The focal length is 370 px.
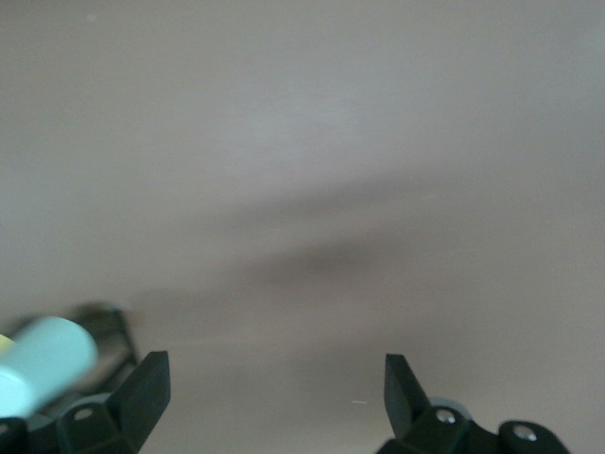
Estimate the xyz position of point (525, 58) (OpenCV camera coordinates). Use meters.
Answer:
(0.255, -0.198, 0.420)

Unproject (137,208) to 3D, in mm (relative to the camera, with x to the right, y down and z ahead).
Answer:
(-211, -25, 460)

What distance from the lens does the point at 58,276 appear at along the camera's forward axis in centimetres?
47.8

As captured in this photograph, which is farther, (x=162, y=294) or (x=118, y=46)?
(x=162, y=294)

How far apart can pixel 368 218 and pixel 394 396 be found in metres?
0.340

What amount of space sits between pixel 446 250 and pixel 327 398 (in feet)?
0.854

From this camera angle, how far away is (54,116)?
43.9 centimetres

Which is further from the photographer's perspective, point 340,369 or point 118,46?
point 340,369

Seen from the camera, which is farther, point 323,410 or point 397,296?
point 323,410

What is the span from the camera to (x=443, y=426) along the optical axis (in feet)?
0.328

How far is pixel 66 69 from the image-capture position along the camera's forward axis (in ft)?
1.404

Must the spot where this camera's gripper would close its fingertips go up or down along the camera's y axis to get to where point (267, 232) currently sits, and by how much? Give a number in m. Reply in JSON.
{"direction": "up", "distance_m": 0.055}

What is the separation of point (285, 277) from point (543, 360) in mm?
368

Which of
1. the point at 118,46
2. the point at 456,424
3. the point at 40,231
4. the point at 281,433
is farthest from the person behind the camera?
the point at 281,433

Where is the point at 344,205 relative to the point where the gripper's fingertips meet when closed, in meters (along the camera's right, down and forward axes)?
(0.060, -0.088, 0.293)

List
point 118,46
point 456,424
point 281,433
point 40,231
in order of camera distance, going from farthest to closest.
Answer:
point 281,433 → point 40,231 → point 118,46 → point 456,424

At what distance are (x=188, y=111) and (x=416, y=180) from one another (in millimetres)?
288

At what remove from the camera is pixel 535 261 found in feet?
1.531

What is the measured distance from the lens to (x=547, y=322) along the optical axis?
482mm

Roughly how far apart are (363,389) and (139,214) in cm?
37.9

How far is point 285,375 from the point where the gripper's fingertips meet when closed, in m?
0.366

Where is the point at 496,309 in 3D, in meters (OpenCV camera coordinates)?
(0.253, 0.107, 0.480)

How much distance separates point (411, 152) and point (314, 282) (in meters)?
0.202

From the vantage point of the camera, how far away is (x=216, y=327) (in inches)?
19.27

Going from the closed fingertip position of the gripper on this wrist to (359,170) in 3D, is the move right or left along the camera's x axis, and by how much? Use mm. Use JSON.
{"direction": "right", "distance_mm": 78}

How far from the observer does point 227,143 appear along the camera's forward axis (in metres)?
0.443

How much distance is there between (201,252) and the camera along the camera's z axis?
0.470 metres
